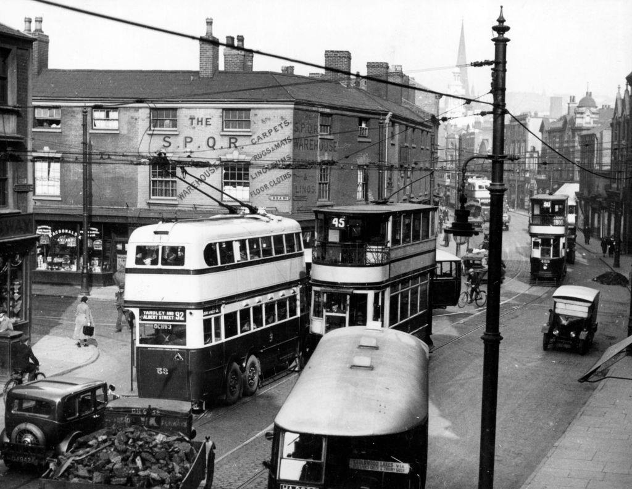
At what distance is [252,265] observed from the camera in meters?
19.9

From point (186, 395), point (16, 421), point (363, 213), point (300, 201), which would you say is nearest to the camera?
point (16, 421)

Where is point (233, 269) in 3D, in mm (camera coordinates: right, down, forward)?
(-1958, 587, 18922)

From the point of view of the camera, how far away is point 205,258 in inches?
698

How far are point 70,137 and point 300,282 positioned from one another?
1951cm

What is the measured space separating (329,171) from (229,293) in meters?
22.1

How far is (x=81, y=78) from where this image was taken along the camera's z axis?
3975cm

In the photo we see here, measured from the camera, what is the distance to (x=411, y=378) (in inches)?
457

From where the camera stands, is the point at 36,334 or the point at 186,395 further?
the point at 36,334

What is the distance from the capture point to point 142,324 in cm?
1762

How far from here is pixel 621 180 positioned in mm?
61938

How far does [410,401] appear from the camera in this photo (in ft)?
35.4

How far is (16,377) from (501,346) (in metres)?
15.8

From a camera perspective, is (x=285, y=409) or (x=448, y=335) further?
(x=448, y=335)

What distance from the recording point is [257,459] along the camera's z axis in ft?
49.2

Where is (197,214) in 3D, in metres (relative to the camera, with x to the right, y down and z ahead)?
(-5.47, -1.40, 36.88)

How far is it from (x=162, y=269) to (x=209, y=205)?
64.6ft

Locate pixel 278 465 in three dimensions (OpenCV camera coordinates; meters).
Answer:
(-0.47, 2.78, 9.98)

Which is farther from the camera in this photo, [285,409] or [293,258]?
[293,258]

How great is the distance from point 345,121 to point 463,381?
866 inches

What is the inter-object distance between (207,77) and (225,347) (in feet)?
76.8

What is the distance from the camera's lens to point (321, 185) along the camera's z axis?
39562 mm

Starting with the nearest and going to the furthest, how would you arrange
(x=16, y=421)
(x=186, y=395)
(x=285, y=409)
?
(x=285, y=409) < (x=16, y=421) < (x=186, y=395)
